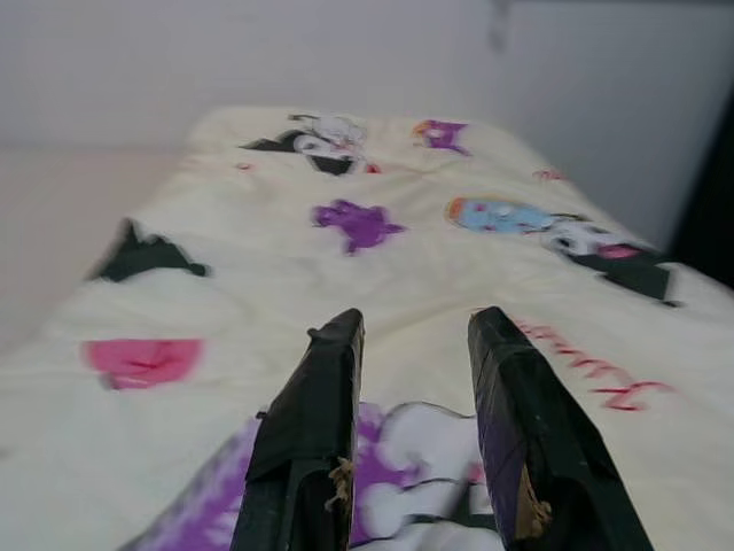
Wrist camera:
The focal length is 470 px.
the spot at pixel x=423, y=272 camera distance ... 46.7 cm
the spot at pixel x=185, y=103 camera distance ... 88.2 cm
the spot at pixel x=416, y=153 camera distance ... 79.6 cm
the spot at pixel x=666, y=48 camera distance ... 88.3 cm
